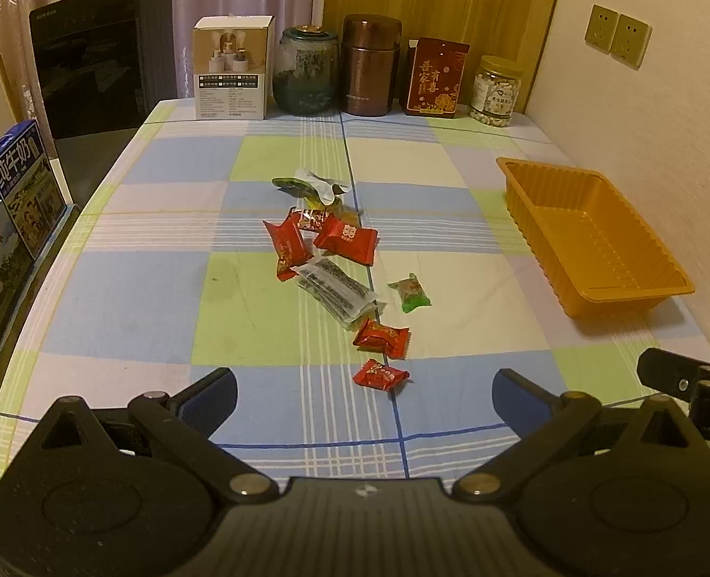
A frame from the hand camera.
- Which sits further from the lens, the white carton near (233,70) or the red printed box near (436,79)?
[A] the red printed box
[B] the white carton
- A
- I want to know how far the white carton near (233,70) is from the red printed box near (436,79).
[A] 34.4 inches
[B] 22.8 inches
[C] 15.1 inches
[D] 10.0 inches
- C
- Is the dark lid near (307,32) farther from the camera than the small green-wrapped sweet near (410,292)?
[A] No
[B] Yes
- B
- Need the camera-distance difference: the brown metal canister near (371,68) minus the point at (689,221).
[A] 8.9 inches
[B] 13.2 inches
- A
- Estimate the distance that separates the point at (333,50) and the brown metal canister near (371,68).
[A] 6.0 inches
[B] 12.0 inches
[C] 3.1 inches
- C
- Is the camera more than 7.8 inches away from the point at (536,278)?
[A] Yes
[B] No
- A
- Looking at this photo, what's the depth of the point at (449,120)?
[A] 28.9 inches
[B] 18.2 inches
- A
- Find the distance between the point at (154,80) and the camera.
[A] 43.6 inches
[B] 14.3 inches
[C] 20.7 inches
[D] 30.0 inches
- D
